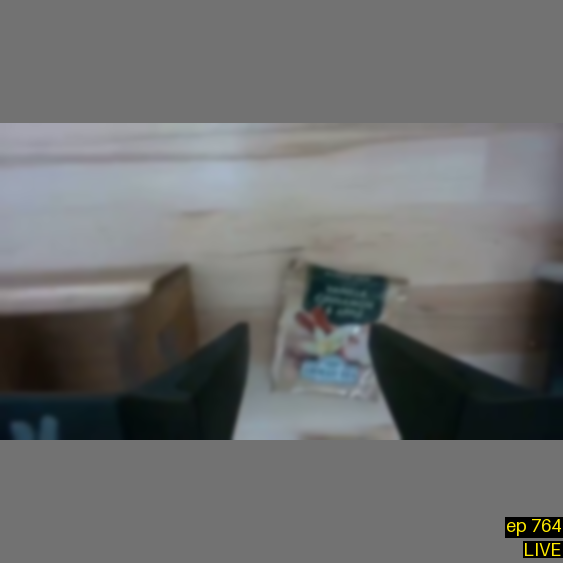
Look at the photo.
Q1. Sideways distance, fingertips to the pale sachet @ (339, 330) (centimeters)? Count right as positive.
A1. +2.0

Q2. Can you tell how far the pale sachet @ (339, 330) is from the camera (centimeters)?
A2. 15.7

